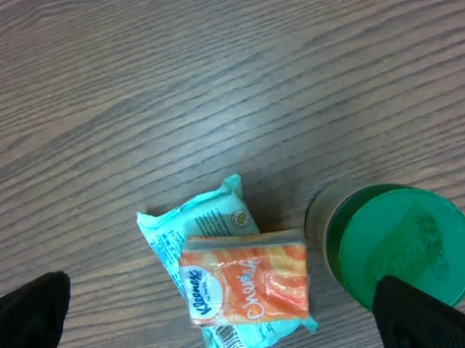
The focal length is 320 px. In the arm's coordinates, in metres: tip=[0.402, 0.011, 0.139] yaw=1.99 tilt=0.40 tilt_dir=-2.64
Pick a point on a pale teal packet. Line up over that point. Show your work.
Pale teal packet: at (213, 214)
Where the gripper would land: (230, 222)
Offset right in the picture ≈ -0.011 m
Offset up in the picture ≈ 0.006 m
Picture right, in the arm's axes = (cos(yaw), sin(yaw)) = (cos(1.99), sin(1.99)) = (-0.407, 0.913)
Picture up, in the arm's axes = (-sin(yaw), cos(yaw)) = (-0.913, -0.407)
Move = offset right * picture right + offset up * picture up = -0.011 * (-0.407, 0.913) + 0.006 * (-0.913, -0.407) = (-0.001, -0.012) m
Target = tip + move = (0.402, 0.011) + (-0.001, -0.012) = (0.401, -0.001) m
Length of the move = sqrt((-0.001)^2 + (-0.012)^2) = 0.012 m
Lined up to begin with (within 0.02 m)? 0.012 < 0.02, so yes
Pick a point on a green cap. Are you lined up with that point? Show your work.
Green cap: at (408, 238)
Where the gripper would land: (230, 222)
Offset right in the picture ≈ 0.087 m
Offset up in the picture ≈ 0.003 m
Picture right, in the arm's axes = (cos(yaw), sin(yaw)) = (cos(1.99), sin(1.99)) = (-0.407, 0.913)
Picture up, in the arm's axes = (-sin(yaw), cos(yaw)) = (-0.913, -0.407)
Move = offset right * picture right + offset up * picture up = 0.087 * (-0.407, 0.913) + 0.003 * (-0.913, -0.407) = (-0.038, 0.078) m
Target = tip + move = (0.402, 0.011) + (-0.038, 0.078) = (0.364, 0.089) m
Length of the move = sqrt((-0.038)^2 + 0.078^2) = 0.087 m
Lined up (within 0.02 m)? 0.087 >= 0.02, so no
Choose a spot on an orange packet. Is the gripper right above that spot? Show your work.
Orange packet: at (242, 271)
Where the gripper would land: (230, 222)
Offset right in the picture ≈ 0.008 m
Offset up in the picture ≈ -0.024 m
Picture right, in the arm's axes = (cos(yaw), sin(yaw)) = (cos(1.99), sin(1.99)) = (-0.407, 0.913)
Picture up, in the arm's axes = (-sin(yaw), cos(yaw)) = (-0.913, -0.407)
Move = offset right * picture right + offset up * picture up = 0.008 * (-0.407, 0.913) + (-0.024) * (-0.913, -0.407) = (0.019, 0.017) m
Target = tip + move = (0.402, 0.011) + (0.019, 0.017) = (0.421, 0.028) m
Length of the move = sqrt(0.019^2 + 0.017^2) = 0.025 m
Lined up (within 0.02 m)? 0.025 >= 0.02, so no
